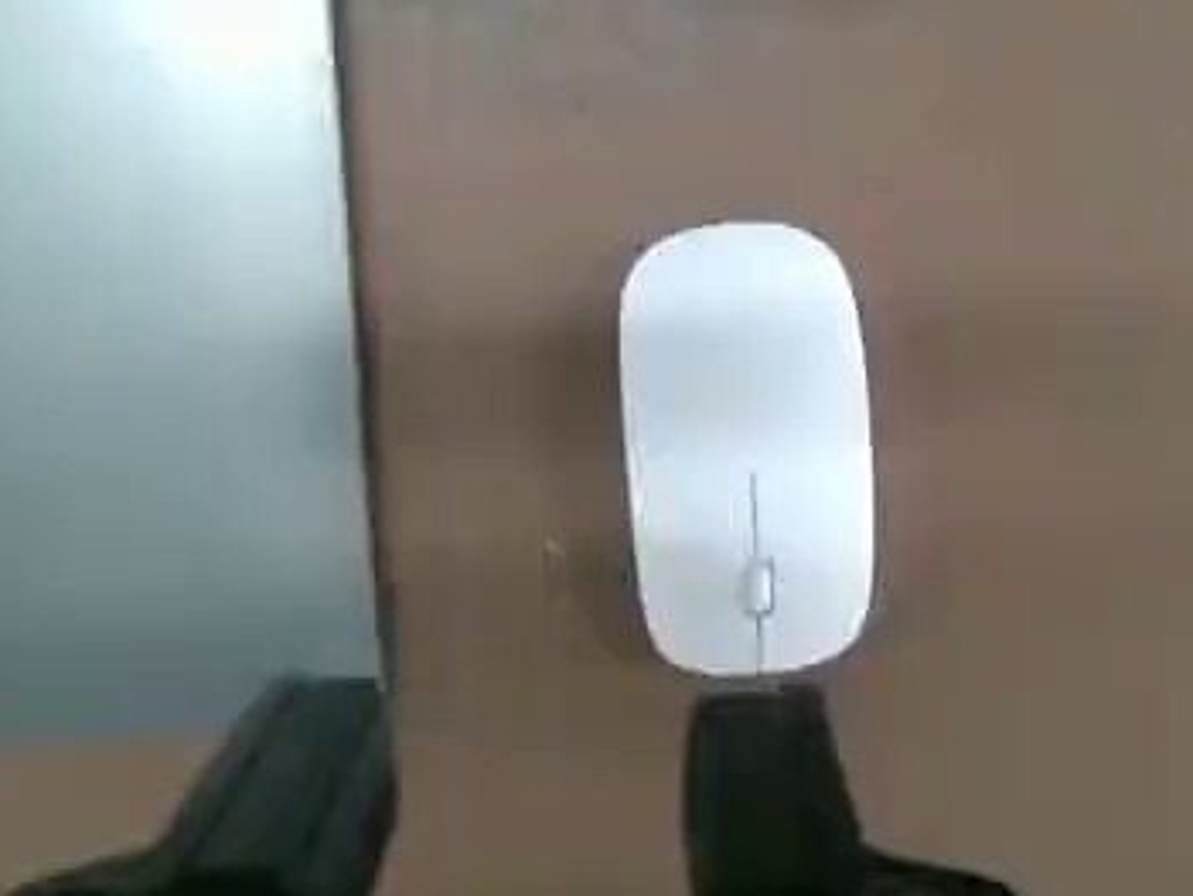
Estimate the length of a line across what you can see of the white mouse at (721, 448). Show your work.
Physical span ≈ 5.9 cm
Endpoints: (629, 454), (870, 441)
Span in the image = √((870 − 629)² + (454 − 441)²) = 241 px
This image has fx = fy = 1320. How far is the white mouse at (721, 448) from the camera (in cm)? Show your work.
Depth = focal length × physical span / span in the image = 1320 × 5.9 / 241 = 32.3 cm
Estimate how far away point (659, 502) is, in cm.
32.0
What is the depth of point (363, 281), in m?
0.32
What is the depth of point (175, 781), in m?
0.34
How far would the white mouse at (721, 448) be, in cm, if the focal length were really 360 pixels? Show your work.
Depth = focal length × physical span / span in the image = 360 × 5.9 / 241 = 8.8 cm
